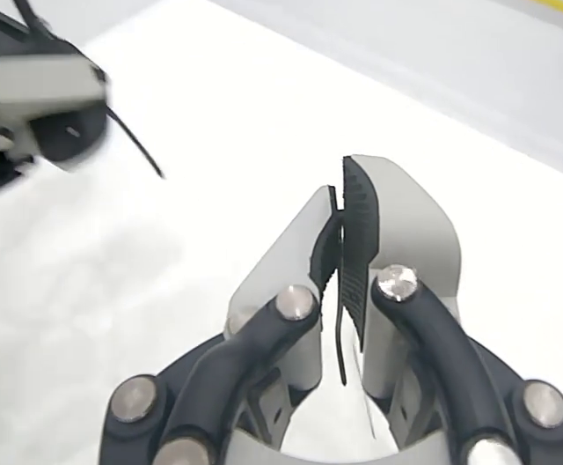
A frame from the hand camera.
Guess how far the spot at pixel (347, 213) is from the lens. From the viewpoint of this photo, the spot at pixel (347, 213) is 0.114 metres away.
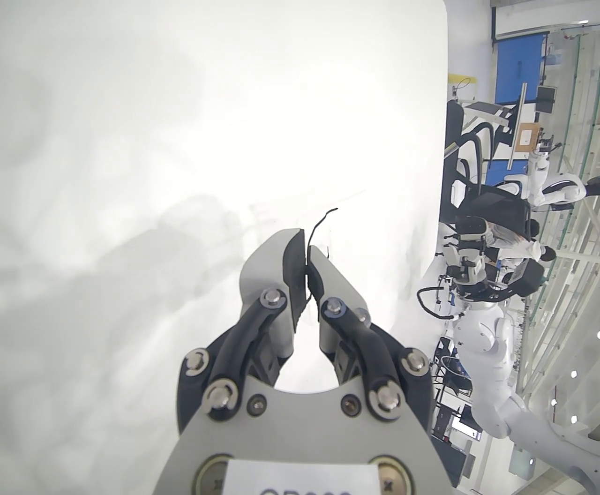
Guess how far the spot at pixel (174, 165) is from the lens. From the viewpoint of this photo, the spot at pixel (174, 165) is 0.120 metres away.
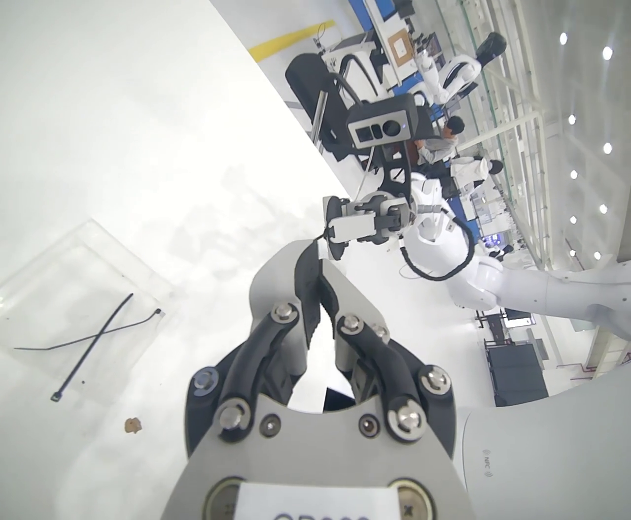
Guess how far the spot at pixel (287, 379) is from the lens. From the viewpoint of this photo, the spot at pixel (287, 379) is 0.089 metres away.
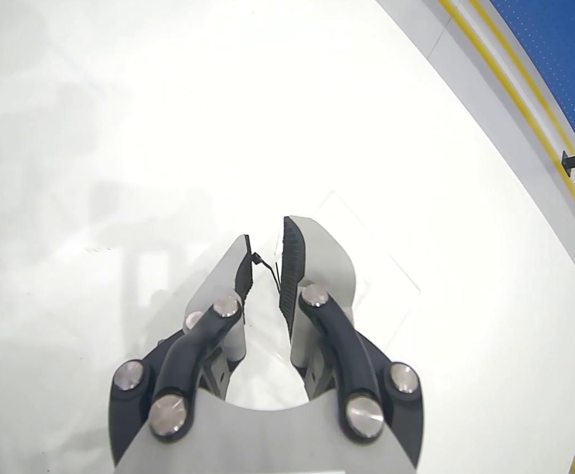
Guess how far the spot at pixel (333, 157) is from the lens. From the viewpoint of this photo, the spot at pixel (333, 157) is 0.215 metres away.
